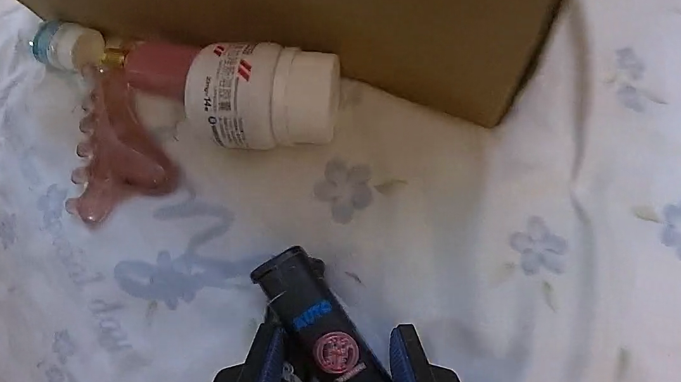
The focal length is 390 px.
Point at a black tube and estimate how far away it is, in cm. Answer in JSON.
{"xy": [332, 350], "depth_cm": 11.2}
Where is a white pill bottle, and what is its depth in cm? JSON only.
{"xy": [263, 97], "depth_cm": 11.2}
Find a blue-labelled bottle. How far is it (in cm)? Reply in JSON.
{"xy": [62, 45], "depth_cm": 15.3}
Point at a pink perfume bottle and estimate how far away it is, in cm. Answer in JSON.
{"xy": [158, 67], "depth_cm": 14.5}
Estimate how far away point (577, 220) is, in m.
0.112
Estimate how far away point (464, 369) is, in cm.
11.3
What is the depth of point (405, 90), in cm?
12.5
